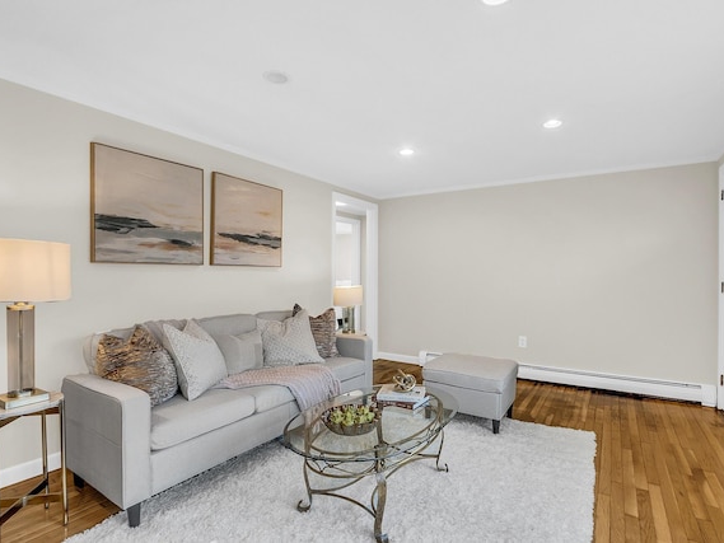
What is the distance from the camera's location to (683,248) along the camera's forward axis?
390cm

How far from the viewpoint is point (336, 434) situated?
2139 mm

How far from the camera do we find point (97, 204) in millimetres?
2739

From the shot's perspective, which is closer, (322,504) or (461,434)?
(322,504)

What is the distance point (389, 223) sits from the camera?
568 centimetres

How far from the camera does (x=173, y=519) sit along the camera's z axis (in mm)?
2028

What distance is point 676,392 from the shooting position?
12.8 feet

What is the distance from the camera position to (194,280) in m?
3.37

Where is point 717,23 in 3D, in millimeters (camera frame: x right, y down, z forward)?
(1581, -1105, 1788)

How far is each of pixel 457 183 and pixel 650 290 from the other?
2334 mm

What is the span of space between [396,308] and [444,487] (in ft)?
11.3

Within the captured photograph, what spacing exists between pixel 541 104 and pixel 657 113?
87cm

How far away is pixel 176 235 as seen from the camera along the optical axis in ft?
10.5

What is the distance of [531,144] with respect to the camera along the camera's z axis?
346cm

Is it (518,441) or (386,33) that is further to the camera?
(518,441)

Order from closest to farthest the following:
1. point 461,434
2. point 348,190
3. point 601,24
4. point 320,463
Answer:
point 601,24 → point 320,463 → point 461,434 → point 348,190

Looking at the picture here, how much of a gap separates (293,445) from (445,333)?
354 centimetres

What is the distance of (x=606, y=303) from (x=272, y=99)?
150 inches

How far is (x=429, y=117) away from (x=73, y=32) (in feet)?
6.84

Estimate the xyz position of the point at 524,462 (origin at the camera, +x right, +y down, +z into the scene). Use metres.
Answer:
(1.04, 1.21, 2.58)

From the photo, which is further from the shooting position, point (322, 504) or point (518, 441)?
point (518, 441)

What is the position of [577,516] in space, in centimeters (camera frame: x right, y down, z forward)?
(107, 122, 201)

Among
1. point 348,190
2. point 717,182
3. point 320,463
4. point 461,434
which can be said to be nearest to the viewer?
point 320,463
